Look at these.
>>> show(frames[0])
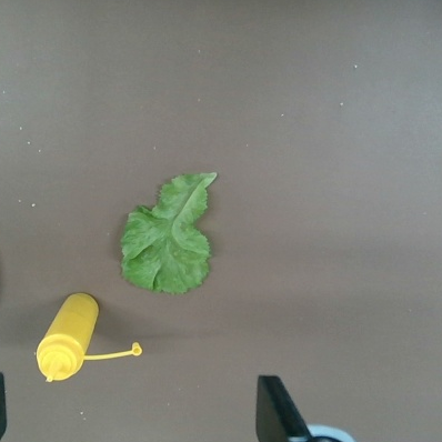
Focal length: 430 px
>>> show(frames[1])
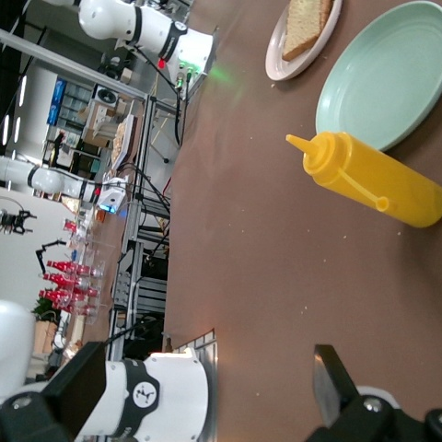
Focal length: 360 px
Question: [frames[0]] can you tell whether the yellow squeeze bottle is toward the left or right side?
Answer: Left

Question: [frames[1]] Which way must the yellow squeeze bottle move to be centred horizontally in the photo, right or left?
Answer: Left

